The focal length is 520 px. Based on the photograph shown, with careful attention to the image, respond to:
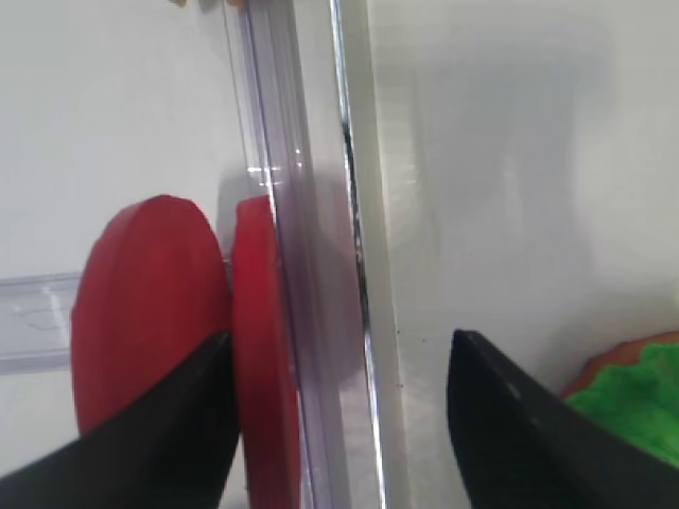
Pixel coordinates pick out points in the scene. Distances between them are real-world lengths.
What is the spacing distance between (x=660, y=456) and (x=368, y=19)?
16.4 cm

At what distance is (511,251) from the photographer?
0.571 feet

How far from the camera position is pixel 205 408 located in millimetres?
94

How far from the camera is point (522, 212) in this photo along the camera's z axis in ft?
0.562

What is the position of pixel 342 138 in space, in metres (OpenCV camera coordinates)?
(0.000, -0.030, 0.168)

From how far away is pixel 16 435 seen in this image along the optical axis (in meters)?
0.201

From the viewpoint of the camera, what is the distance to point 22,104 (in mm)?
178

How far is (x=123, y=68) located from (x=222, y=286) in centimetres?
8.0

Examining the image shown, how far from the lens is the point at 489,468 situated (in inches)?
3.64

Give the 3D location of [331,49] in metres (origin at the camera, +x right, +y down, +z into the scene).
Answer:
(-0.003, -0.057, 0.164)

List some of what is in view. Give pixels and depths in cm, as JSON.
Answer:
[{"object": "flat round red tomato slices", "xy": [160, 308], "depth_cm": 12.0}]

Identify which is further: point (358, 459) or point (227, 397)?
point (358, 459)

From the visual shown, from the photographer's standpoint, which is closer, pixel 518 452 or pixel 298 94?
pixel 518 452

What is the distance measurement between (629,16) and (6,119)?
0.671ft

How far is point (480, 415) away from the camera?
97mm

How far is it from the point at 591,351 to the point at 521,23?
0.110m

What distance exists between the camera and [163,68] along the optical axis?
17.2 centimetres

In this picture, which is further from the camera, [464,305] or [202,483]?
[464,305]
